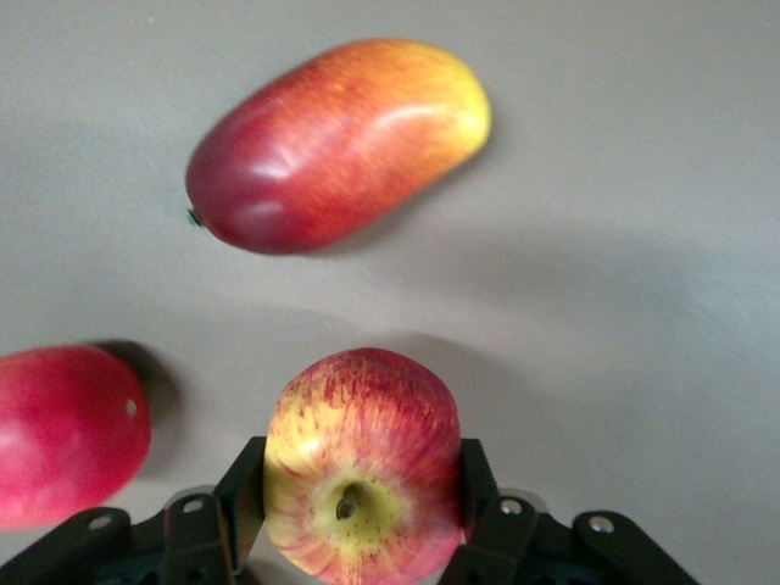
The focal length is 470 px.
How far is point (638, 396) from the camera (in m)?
0.221
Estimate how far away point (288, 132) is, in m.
0.163
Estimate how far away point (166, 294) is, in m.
0.232
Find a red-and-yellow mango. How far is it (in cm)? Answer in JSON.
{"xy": [335, 139], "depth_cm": 16.3}
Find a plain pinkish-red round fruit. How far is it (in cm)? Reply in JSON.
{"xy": [61, 432], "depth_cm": 18.1}
